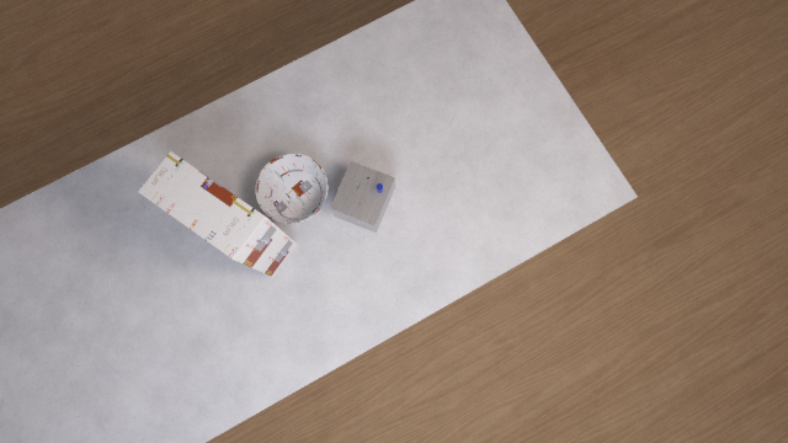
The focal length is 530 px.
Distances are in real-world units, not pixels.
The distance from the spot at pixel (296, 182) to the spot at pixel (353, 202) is 141 mm.
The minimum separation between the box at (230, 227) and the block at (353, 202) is 83 mm.
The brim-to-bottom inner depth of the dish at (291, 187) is 48 mm.
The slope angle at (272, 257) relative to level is 90°.
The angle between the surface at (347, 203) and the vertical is 90°.
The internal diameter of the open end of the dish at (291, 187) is 124 mm.
